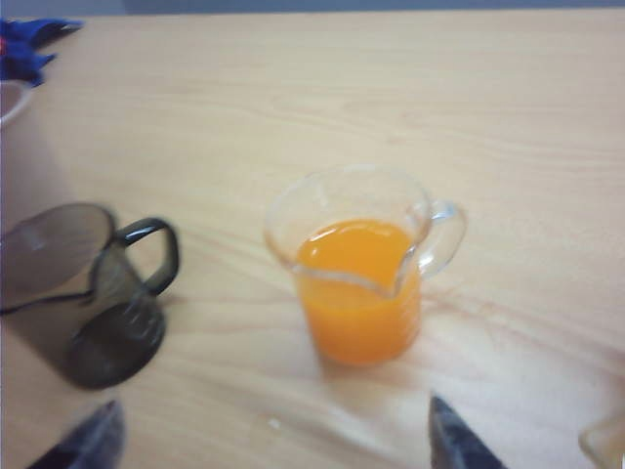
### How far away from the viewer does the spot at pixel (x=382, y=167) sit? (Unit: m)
Roughly 0.28 metres from the viewpoint.

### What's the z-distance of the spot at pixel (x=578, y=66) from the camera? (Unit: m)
I'd estimate 0.33 metres.

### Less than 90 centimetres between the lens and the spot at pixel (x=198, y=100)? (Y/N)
Y

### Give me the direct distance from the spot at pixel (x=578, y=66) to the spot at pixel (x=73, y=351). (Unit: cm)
I get 36 centimetres.

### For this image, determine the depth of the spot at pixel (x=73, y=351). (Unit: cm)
About 17 centimetres.

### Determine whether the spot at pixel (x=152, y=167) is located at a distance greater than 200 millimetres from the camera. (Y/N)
Y

